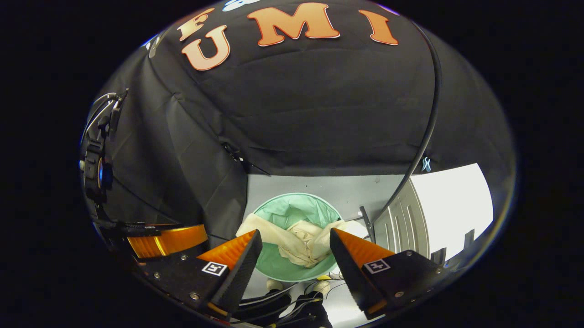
Question: Camera distance of the spot at (x=270, y=104)?
Answer: about 70.0 centimetres

Question: Camera distance of the spot at (x=192, y=185)?
Answer: about 80.5 centimetres

Question: Camera distance of the spot at (x=377, y=182)?
Answer: about 111.6 centimetres

Question: Camera distance of the spot at (x=379, y=177)?
Answer: about 112.7 centimetres

Question: Camera distance of the spot at (x=202, y=90)?
Answer: about 62.6 centimetres

Question: Camera distance of the spot at (x=220, y=70)?
Answer: about 51.0 centimetres

